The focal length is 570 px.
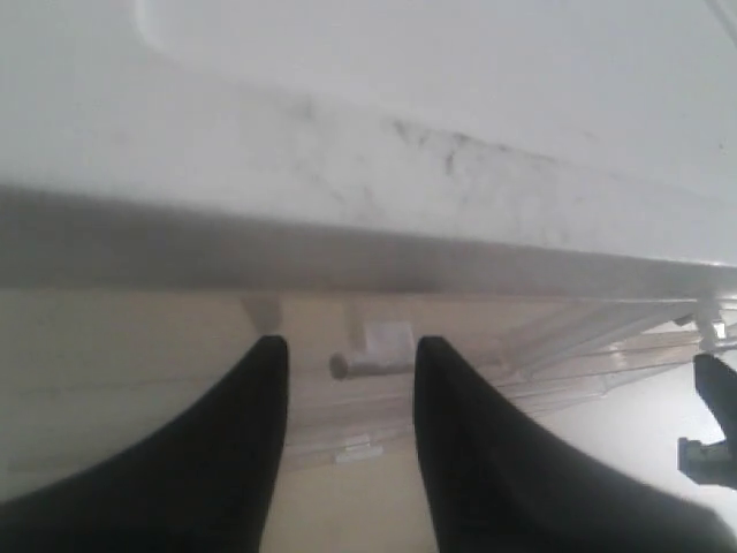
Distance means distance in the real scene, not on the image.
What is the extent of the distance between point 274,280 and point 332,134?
2.1cm

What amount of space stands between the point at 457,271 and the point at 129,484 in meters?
0.05

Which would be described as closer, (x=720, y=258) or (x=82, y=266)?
(x=82, y=266)

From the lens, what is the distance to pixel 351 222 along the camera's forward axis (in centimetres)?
6.9

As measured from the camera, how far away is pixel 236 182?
62 mm

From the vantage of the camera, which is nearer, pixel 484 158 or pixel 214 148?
pixel 214 148

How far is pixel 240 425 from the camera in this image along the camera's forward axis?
3.10 inches

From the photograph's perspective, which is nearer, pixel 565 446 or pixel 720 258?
pixel 565 446

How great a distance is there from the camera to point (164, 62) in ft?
0.21

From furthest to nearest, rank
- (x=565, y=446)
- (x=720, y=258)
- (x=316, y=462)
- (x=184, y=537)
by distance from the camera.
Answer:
(x=316, y=462) > (x=720, y=258) > (x=565, y=446) > (x=184, y=537)

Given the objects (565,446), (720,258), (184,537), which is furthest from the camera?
(720,258)

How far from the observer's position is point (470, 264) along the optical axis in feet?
0.29

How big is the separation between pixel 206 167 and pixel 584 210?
0.222 feet

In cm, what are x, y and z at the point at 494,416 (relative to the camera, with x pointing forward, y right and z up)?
(8.4, 1.9, -2.4)

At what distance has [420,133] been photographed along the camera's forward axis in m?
0.08

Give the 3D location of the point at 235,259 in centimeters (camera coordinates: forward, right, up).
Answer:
(7.0, -1.6, -0.1)

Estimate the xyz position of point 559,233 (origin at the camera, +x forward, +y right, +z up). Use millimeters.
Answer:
(92, 31, 3)

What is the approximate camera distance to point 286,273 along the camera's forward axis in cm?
7.6

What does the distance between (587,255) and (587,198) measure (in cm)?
1.2

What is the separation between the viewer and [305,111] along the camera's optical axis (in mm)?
72

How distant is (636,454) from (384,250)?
45.4cm

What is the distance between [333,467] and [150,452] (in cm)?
26.5

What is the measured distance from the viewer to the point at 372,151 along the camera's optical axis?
0.07m
